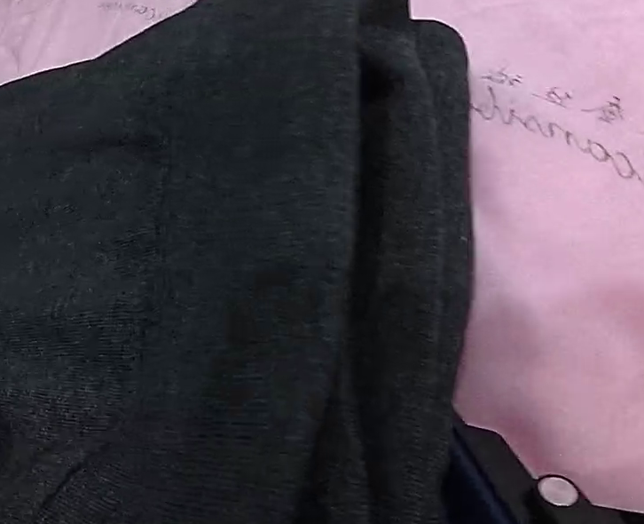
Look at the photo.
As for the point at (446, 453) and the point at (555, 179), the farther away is the point at (555, 179).
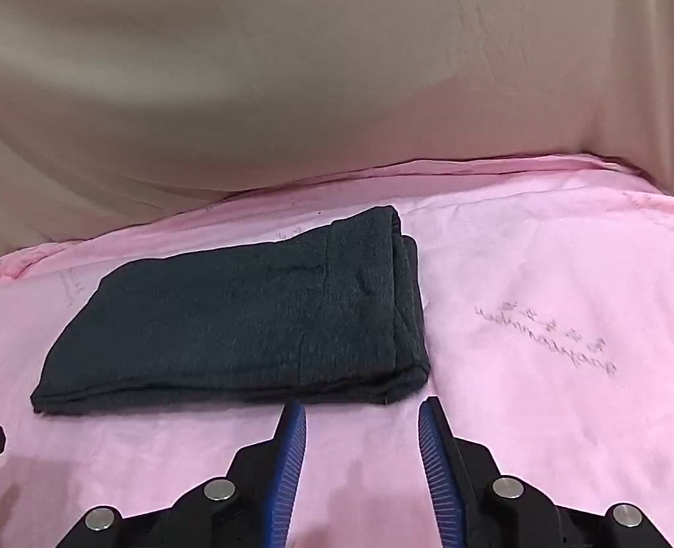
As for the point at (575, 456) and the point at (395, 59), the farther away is the point at (395, 59).
